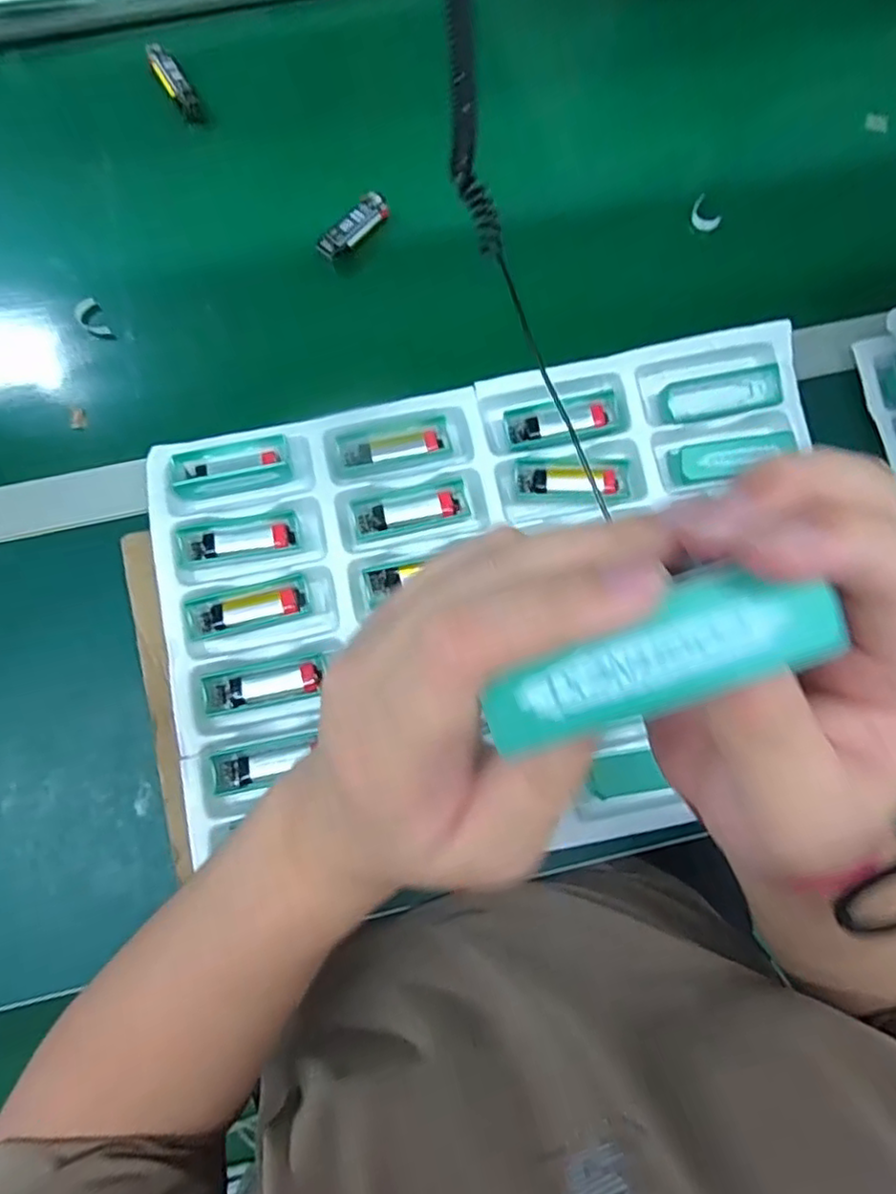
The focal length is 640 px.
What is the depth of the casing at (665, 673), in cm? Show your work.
Endpoints: (480, 708), (838, 594)
Actual size ≈ 7.9 cm
Size in pixels = √((838 − 480)² + (708 − 594)²) = 376 px
Depth = focal length × actual size ÷ size in pixels = 640 × 7.9 ÷ 376 = 13.4 cm
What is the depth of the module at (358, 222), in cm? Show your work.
Endpoints: (323, 256), (384, 198)
Actual size ≈ 6.6 cm
Size in pixels = √((384 − 323)² + (256 − 198)²) = 84 px
Depth = focal length × actual size ÷ size in pixels = 640 × 6.6 ÷ 84 = 50.3 cm
